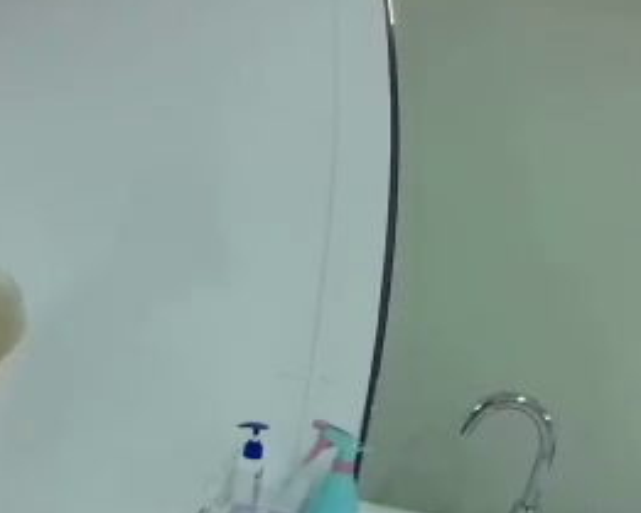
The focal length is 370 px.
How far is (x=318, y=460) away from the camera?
0.557 m

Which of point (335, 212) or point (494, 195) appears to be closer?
point (335, 212)

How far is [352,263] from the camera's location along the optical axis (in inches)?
25.29

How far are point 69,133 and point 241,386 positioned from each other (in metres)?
0.721

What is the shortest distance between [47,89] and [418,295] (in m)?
1.035

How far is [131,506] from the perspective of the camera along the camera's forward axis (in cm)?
55.2

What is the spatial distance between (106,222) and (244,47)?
1.511ft

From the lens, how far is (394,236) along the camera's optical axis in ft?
2.725

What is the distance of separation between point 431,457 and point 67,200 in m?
0.972

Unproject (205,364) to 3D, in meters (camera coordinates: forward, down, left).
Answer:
(0.615, 0.186, 0.198)

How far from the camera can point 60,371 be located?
0.633 m

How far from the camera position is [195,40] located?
2.585 ft

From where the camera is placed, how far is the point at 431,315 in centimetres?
78.9

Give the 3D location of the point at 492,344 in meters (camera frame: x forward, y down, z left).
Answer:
(0.765, 0.160, -0.355)

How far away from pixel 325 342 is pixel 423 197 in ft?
1.337

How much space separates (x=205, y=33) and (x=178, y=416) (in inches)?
32.03

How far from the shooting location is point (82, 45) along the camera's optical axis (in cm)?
84.1

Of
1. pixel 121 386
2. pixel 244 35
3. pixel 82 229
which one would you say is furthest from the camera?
pixel 244 35

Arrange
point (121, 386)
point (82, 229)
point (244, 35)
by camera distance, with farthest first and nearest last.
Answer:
point (244, 35) > point (82, 229) > point (121, 386)

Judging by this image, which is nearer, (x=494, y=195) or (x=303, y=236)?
(x=303, y=236)

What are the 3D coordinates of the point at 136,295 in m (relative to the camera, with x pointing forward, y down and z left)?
(0.658, 0.063, 0.349)

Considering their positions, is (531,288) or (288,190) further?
(531,288)

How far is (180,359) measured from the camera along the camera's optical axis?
2.036 feet
